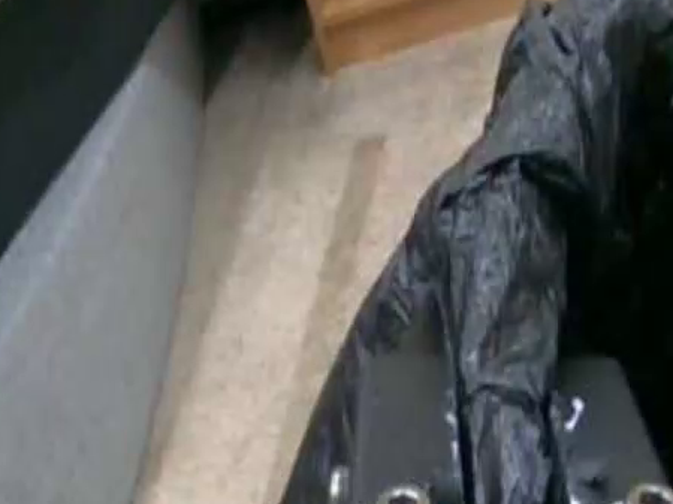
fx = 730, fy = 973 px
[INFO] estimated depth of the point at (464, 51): 103.6 centimeters
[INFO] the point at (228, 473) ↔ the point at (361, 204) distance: 31.3 centimeters
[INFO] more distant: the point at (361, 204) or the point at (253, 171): The point at (253, 171)
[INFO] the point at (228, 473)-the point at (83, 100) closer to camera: The point at (228, 473)
